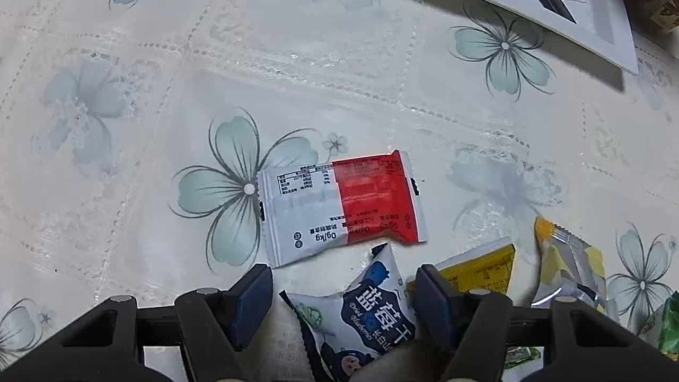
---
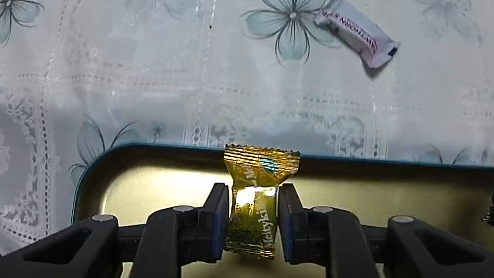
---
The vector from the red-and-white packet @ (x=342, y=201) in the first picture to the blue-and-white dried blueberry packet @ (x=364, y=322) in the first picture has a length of 5.7 centimeters.
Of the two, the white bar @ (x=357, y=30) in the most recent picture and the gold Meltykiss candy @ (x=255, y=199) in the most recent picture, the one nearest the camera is the gold Meltykiss candy.
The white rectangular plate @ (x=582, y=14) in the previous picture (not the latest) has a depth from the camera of 25.7 centimeters.
